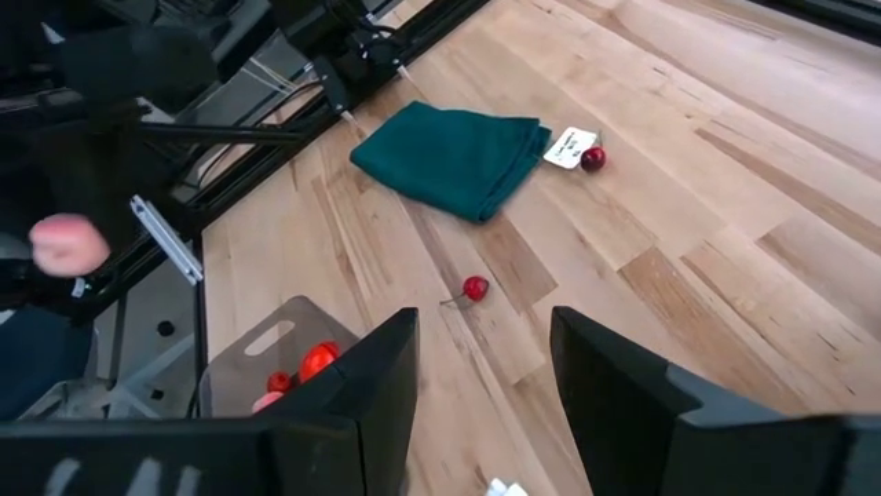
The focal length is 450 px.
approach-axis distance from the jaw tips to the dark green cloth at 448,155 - 43 cm
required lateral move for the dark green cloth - left
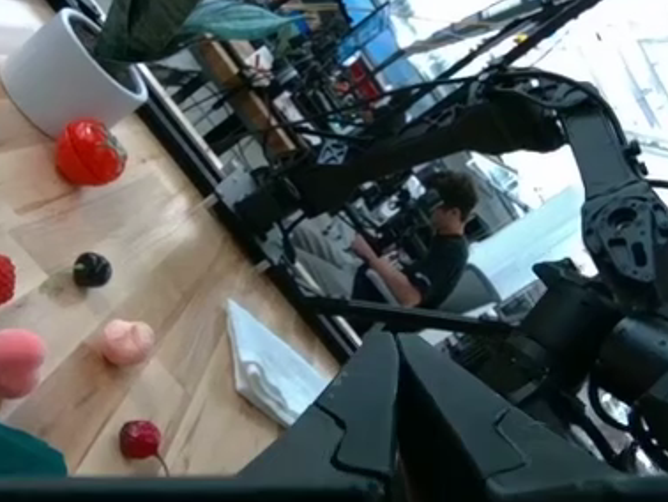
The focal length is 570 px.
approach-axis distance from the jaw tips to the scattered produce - 14 cm
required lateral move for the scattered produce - left
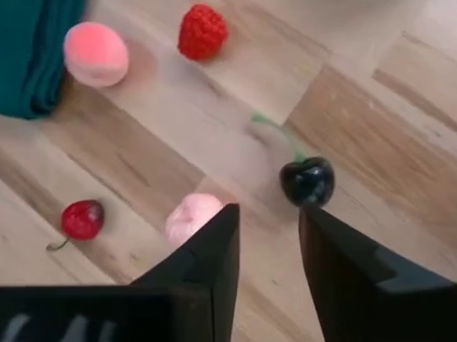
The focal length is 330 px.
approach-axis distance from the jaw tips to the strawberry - 7 cm
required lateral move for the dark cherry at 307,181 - right
